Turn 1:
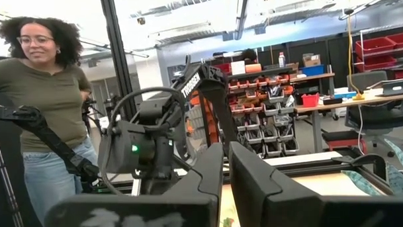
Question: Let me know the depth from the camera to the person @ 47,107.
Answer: Approximately 0.94 m

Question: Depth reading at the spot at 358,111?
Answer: Approximately 2.35 m

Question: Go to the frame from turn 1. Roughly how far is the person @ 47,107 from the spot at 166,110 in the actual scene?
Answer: Approximately 0.83 m

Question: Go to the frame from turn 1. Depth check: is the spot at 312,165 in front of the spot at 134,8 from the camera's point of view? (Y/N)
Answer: Y

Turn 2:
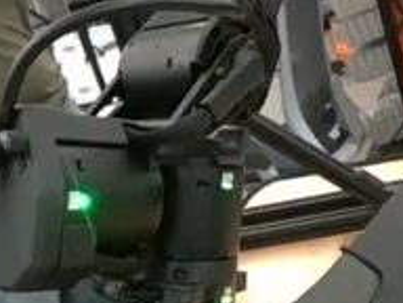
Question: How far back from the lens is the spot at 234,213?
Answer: Approximately 0.36 m

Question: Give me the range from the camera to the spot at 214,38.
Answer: Approximately 0.35 m

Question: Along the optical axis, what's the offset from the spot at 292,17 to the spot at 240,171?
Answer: Approximately -1.69 m

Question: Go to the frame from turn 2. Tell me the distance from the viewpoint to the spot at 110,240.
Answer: Approximately 0.32 m

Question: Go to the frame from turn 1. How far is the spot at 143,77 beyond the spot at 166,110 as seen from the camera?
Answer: Approximately 4.59 m

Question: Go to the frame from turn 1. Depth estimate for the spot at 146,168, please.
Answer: Approximately 0.35 m

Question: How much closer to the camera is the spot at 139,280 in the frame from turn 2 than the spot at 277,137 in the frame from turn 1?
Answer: 1.80 m

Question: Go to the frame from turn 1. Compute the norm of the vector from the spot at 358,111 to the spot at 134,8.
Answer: Approximately 3.45 m

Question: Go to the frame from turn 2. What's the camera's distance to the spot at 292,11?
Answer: Approximately 2.06 m

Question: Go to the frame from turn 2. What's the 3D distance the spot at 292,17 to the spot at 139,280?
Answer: Approximately 1.80 m

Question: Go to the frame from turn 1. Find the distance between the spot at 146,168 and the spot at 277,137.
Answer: Approximately 2.00 m

